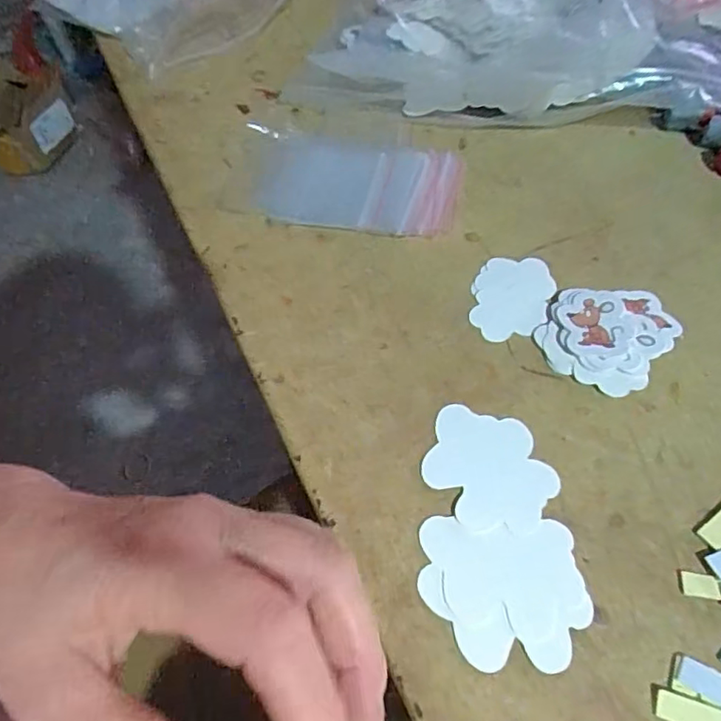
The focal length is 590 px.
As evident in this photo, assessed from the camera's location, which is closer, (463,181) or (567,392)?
(567,392)

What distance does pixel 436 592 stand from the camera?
234 mm

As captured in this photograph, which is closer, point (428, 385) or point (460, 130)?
point (428, 385)

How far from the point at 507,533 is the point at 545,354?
0.313 feet

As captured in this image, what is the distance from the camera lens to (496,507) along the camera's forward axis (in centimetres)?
25.0

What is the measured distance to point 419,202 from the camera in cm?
35.6

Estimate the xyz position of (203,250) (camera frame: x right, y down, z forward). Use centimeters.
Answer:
(-9.3, -6.5, 34.5)

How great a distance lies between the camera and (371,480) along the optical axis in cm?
26.3

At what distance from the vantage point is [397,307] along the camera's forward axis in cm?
31.9

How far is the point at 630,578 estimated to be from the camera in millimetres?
234

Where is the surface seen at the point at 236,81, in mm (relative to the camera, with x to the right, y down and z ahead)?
(-96, -214, 450)

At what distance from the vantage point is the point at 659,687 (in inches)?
8.32

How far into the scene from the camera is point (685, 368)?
0.941ft

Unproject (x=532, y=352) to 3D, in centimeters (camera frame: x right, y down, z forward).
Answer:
(8.8, -0.4, 29.7)

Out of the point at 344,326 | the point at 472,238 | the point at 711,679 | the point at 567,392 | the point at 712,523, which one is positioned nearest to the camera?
the point at 711,679

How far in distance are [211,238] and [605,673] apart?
0.958 ft

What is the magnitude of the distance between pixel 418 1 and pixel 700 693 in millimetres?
485

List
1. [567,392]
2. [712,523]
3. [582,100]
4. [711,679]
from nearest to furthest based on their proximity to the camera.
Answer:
[711,679], [712,523], [567,392], [582,100]

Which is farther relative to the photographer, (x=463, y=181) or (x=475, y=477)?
(x=463, y=181)

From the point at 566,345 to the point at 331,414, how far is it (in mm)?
121

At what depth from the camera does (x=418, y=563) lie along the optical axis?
0.792 ft

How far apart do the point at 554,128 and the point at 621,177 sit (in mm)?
58

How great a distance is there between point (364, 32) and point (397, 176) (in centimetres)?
16.2
